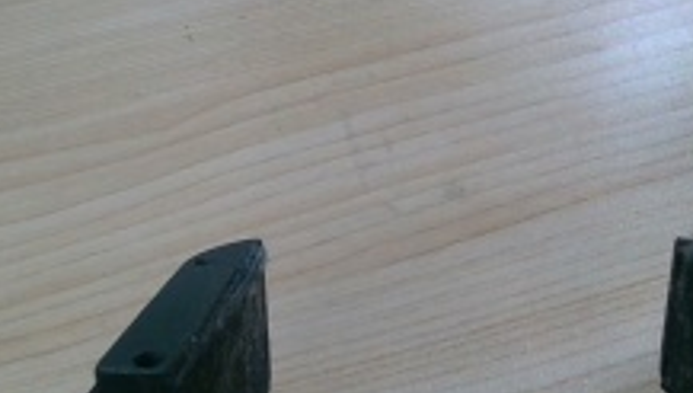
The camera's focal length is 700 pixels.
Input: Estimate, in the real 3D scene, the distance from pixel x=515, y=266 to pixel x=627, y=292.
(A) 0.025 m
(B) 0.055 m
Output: A
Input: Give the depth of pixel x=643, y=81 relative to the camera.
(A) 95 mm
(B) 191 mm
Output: B
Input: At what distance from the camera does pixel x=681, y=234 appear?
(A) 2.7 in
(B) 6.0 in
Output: B
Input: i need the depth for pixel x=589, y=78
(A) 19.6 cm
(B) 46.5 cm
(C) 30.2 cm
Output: A
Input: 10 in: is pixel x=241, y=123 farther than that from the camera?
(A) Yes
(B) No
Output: B
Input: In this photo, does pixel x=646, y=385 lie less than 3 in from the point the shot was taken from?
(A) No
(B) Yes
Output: A
